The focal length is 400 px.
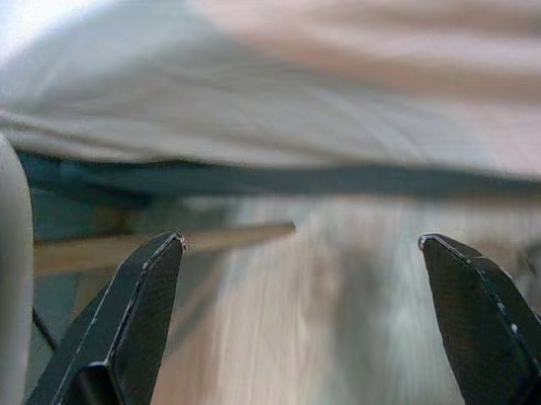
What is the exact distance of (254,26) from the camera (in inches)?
8.02

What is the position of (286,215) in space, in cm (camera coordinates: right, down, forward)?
(2.5, 2.1, 64.2)

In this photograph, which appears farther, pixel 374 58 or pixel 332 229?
pixel 332 229

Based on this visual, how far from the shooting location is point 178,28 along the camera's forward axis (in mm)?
217

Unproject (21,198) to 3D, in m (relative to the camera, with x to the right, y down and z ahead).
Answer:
(-0.155, -0.003, 0.250)

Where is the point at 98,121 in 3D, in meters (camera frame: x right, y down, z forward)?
(-0.142, -0.067, 0.331)

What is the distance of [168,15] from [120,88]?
8.8 cm

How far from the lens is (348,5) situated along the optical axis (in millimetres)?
178

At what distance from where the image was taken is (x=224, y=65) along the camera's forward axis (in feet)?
0.776

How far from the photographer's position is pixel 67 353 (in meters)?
0.068

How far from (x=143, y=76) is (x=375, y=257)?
0.429 m

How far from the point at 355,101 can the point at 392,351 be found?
0.402 metres

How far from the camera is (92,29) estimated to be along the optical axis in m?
0.235

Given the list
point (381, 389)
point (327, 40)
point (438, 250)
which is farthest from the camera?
point (381, 389)

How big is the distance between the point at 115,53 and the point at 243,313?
0.491m

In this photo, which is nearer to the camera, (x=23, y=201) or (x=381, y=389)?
(x=23, y=201)

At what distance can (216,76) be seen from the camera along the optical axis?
247 millimetres

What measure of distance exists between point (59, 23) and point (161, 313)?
226mm

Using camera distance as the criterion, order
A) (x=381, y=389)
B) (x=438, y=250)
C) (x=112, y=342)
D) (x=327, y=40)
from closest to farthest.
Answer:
(x=112, y=342), (x=438, y=250), (x=327, y=40), (x=381, y=389)

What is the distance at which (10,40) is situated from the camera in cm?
26.9

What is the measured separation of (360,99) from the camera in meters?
0.240

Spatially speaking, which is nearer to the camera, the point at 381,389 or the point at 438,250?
the point at 438,250

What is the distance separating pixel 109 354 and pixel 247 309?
0.604m
